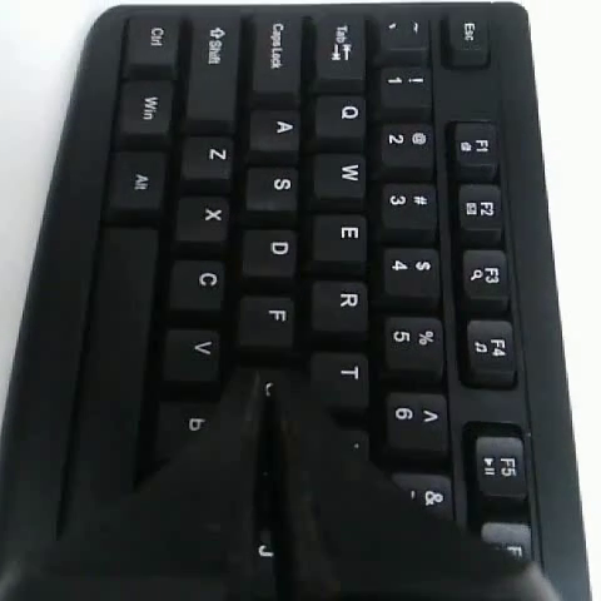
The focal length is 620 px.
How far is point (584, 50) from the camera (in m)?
0.204
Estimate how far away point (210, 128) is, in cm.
18.2
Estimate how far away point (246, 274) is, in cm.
16.6
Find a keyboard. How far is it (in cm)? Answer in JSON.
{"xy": [301, 188], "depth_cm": 17.5}
